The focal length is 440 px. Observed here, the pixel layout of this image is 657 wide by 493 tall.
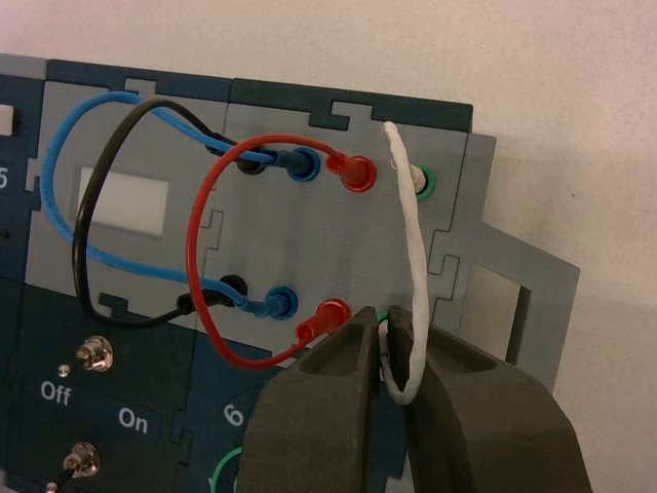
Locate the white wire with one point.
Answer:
(412, 236)

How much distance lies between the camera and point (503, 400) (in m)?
0.074

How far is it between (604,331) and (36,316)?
288 mm

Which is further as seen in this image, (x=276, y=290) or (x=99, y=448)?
(x=99, y=448)

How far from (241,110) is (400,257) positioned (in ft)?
0.294

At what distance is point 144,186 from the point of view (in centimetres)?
20.2

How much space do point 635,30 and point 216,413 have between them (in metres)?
0.273

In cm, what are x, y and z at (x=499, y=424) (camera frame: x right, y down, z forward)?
(2.8, 2.9, 6.9)

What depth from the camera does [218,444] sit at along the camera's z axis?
19.5 cm

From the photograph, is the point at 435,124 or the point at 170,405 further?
the point at 170,405

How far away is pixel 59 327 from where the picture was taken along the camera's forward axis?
220 millimetres

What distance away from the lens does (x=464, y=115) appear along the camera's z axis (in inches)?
6.15

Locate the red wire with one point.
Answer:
[193,236]

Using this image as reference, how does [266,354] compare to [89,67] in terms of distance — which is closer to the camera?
[266,354]

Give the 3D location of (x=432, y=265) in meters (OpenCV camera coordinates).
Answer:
(0.039, 0.007, 0.161)

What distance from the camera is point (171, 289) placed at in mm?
199

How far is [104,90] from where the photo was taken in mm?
205

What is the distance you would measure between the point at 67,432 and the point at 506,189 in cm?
25.7

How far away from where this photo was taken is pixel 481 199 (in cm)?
15.5
